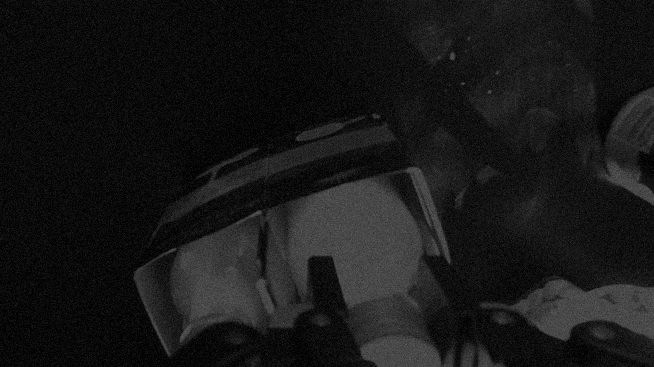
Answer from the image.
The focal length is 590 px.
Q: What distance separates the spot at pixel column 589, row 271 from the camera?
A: 338mm
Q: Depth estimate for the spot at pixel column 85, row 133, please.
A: 303mm
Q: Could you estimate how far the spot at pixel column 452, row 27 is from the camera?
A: 295mm
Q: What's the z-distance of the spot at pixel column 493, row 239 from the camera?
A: 330mm
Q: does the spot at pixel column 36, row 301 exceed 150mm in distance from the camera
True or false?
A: true
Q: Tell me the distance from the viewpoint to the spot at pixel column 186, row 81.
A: 297mm
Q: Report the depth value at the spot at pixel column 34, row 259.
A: 324mm
